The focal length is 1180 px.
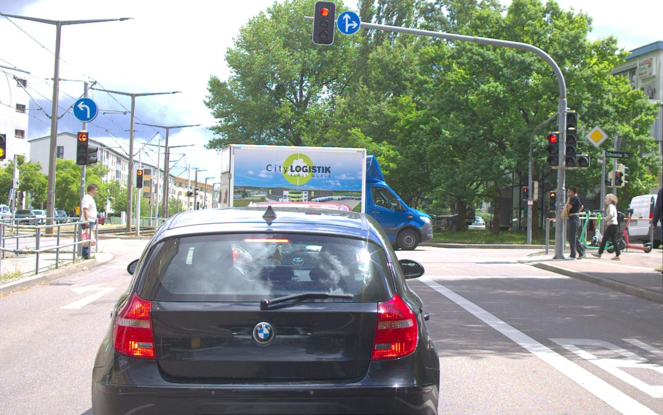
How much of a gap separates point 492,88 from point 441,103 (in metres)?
10.2

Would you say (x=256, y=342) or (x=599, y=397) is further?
(x=599, y=397)

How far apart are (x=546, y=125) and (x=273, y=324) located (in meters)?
52.2

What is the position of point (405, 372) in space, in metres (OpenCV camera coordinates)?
(0.34, 0.75, 5.33)

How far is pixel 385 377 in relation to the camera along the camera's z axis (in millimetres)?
5333

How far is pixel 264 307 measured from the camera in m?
5.41

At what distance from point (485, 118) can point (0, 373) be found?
5426 centimetres

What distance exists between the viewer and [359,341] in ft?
17.6

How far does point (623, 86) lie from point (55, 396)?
180 feet

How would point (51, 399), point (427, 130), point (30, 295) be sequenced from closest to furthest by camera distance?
1. point (51, 399)
2. point (30, 295)
3. point (427, 130)

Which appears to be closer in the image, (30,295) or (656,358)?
(656,358)

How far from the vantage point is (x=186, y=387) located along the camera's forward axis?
531cm

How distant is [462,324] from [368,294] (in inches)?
348

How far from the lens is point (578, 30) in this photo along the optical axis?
55895 mm

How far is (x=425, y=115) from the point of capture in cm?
6587

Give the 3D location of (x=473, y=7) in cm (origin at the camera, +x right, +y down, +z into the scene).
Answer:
(843, -1137, 6926)

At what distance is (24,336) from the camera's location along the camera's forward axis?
12550mm

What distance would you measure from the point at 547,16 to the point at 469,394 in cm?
5159

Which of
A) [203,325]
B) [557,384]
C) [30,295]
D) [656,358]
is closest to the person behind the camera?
[203,325]

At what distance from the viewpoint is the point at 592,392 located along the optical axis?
9.40 meters

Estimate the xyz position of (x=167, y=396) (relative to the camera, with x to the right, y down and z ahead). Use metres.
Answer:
(-0.72, 0.86, 5.32)

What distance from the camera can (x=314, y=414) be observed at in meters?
5.27

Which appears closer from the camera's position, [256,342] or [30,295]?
[256,342]
